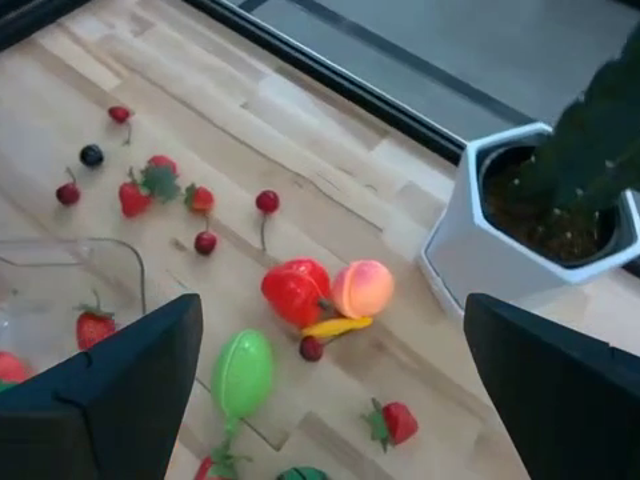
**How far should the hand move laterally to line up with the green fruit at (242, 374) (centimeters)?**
6.1 cm to the left

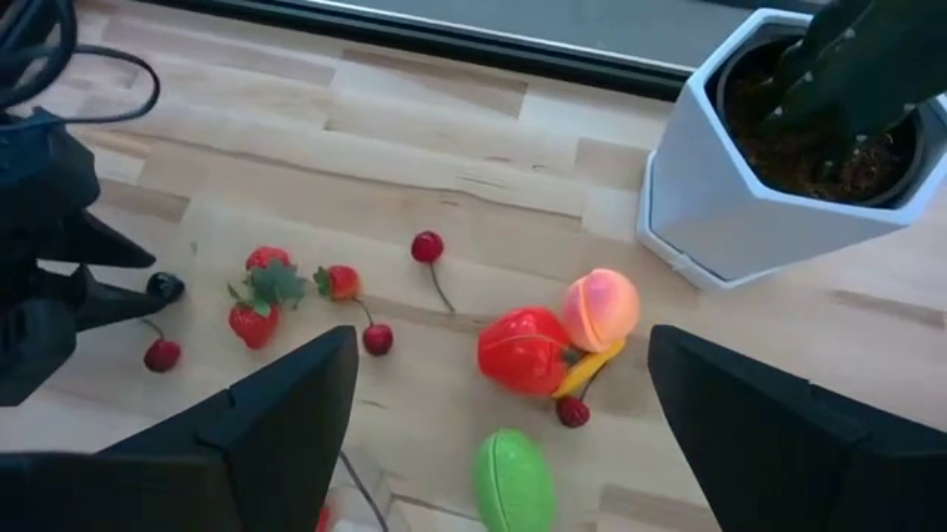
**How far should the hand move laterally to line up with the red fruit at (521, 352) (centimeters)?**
2.1 cm to the right

